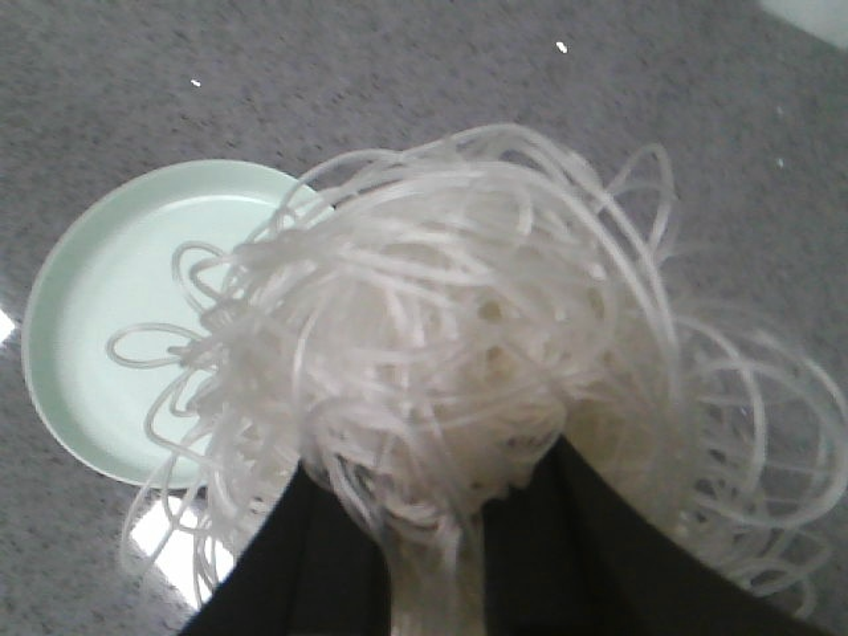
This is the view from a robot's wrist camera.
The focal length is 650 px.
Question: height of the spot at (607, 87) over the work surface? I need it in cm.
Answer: 0.0 cm

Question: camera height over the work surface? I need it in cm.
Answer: 33.4 cm

